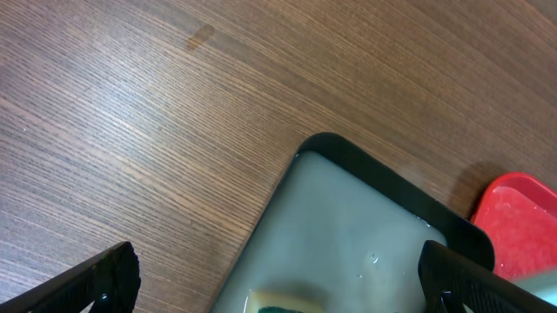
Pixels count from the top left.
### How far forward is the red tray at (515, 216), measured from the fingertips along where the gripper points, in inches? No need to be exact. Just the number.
6

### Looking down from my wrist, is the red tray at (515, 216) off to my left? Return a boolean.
false

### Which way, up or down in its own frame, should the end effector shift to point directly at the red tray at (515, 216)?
down

